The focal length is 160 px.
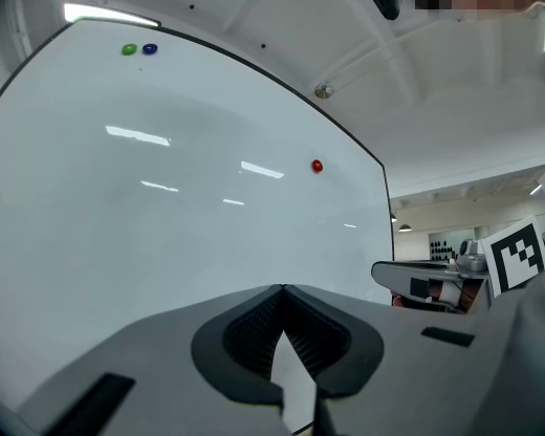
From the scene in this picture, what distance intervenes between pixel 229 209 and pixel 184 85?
229mm

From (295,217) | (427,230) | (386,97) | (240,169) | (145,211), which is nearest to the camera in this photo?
(145,211)

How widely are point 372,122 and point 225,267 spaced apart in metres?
3.481

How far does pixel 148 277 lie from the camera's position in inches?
6.34

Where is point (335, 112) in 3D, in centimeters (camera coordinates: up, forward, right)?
(184.7, 229.0, 108.9)

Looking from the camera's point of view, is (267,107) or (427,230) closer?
(267,107)

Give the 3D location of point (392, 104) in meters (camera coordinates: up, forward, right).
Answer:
(1.938, 1.868, 2.030)

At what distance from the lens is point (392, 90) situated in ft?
5.359

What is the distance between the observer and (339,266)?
0.339 metres

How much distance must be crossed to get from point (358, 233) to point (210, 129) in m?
0.428

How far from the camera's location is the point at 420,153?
1.765 metres

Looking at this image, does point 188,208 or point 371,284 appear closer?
point 188,208

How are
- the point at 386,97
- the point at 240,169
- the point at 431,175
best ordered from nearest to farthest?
1. the point at 240,169
2. the point at 431,175
3. the point at 386,97

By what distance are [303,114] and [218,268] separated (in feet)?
1.278

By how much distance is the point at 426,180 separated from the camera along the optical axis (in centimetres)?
166.1

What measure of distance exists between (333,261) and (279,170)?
8.99 inches

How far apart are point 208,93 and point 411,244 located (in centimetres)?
817.5

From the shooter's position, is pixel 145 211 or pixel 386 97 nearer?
pixel 145 211

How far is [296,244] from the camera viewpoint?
28.2 centimetres

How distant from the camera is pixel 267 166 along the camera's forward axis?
0.271 m

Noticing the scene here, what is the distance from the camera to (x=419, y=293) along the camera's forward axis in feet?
0.392

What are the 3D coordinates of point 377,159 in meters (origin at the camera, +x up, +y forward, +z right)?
(0.262, 0.599, 0.477)

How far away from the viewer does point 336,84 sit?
129.8 cm
